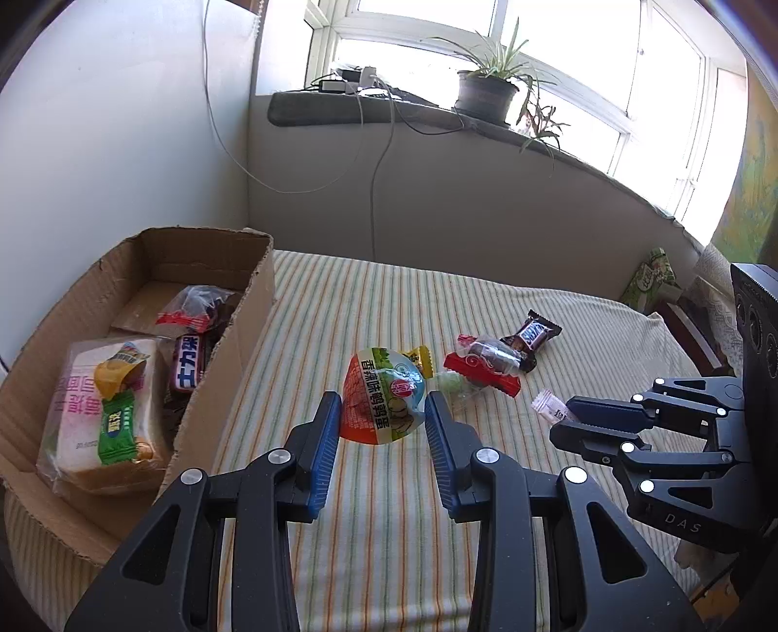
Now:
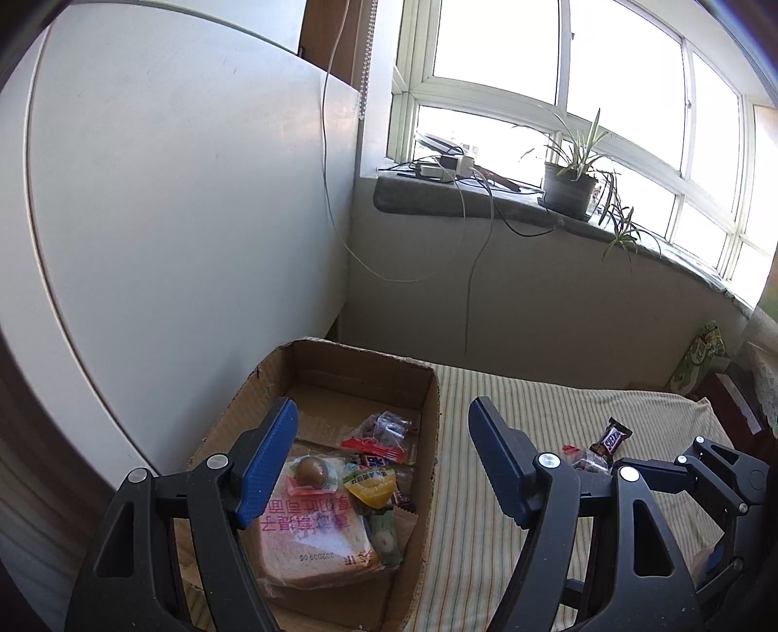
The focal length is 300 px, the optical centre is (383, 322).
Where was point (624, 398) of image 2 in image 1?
[551, 296]
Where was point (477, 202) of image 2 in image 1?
[376, 107]
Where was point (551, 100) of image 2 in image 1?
[484, 33]
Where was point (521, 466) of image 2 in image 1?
on the gripper
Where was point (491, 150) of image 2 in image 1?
[416, 79]
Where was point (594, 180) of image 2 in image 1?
[514, 87]
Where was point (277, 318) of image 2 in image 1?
[147, 226]
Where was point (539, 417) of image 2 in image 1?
[428, 304]
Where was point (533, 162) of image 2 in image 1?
hidden
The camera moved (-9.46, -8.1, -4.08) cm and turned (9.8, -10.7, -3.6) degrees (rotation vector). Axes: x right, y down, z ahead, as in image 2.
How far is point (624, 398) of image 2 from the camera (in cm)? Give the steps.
Match in image 1: (551, 296)
Lens distortion: too large to triangulate
Estimated depth ≈ 34.3 cm
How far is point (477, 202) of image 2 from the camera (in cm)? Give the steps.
Match in image 1: (376, 107)
Lens distortion: too large to triangulate
Estimated depth ≈ 57.9 cm
